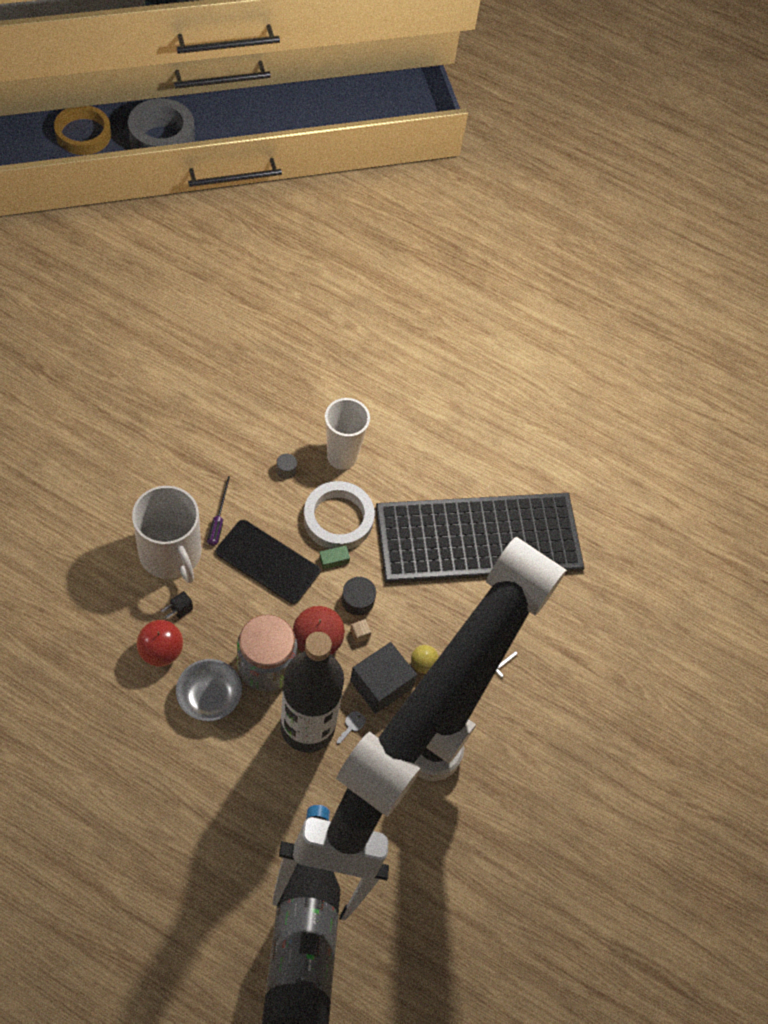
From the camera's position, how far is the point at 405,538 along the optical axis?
1886 millimetres

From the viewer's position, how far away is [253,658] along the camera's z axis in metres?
1.69

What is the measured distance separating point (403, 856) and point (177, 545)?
20.48 inches

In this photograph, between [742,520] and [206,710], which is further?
[742,520]

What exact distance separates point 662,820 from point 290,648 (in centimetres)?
56.2

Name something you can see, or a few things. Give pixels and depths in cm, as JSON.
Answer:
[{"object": "screwdriver", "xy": [217, 523], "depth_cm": 186.5}, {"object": "plug", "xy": [179, 606], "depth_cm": 177.8}]

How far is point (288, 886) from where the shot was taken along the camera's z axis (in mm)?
1534

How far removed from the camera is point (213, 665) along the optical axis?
1761mm

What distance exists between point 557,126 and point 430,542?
0.92 m

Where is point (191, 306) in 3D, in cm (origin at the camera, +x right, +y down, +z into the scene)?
(-31.4, -33.6, 206.6)

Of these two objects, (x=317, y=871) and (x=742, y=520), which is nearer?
(x=317, y=871)

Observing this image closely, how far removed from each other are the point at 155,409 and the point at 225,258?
319 millimetres

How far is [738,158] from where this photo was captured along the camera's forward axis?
2.34 metres

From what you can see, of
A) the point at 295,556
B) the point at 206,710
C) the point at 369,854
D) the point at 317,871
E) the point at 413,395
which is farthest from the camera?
the point at 413,395

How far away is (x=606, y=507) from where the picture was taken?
6.434 feet

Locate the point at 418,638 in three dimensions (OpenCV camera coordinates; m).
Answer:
(0.050, 0.183, 1.828)

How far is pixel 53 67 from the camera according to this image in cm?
190.7

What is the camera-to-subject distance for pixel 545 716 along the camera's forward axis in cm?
179.0
